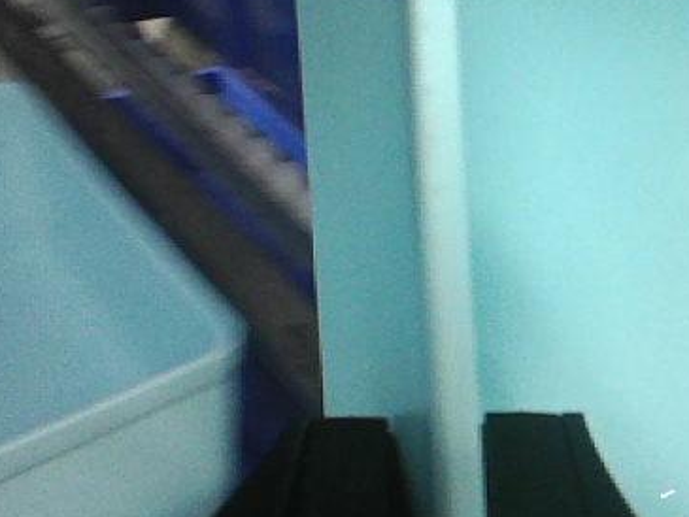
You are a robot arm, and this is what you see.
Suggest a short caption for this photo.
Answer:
Pale blue surfaces up close
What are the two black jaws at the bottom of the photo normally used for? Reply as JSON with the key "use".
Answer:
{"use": "gripping and holding objects"}
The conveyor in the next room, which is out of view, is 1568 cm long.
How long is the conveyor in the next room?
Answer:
The conveyor in the next room is 1568 cm long.
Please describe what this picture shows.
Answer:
Two dark gripper fingers sit on either side of a pale upright edge on a light blue object, with a light blue open container on the left and a blurry background of dark blue and grey.
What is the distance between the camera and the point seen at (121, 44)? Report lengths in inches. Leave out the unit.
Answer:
29.4
